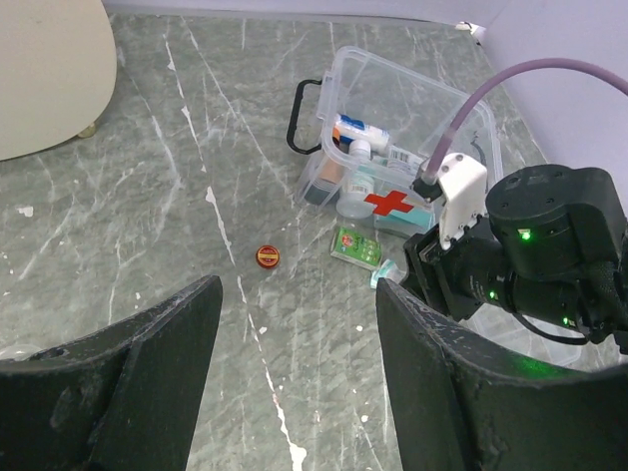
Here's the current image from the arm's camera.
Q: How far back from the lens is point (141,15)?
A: Looks like 52.2 centimeters.
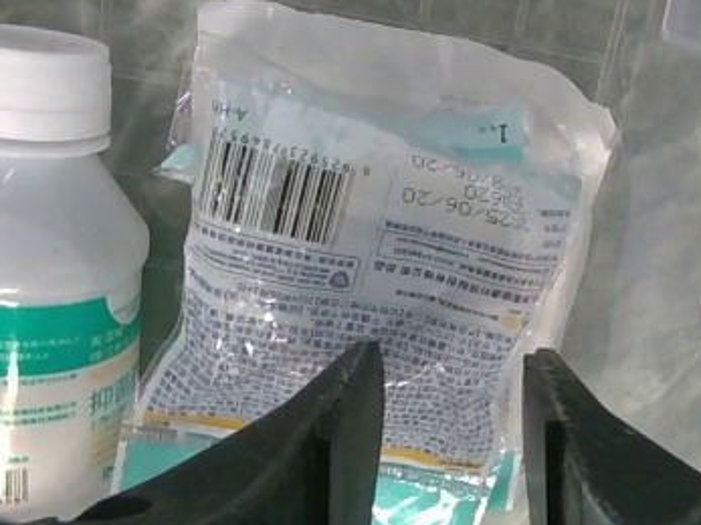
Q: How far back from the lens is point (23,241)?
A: Looks like 15.3 centimeters.
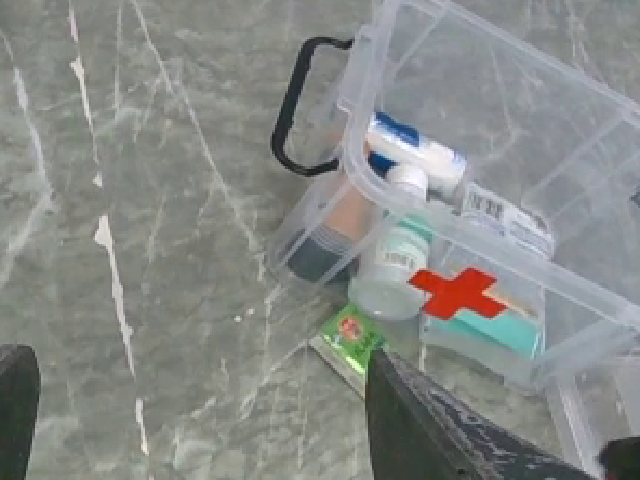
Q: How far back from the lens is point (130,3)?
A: Looks like 57.9 centimeters.
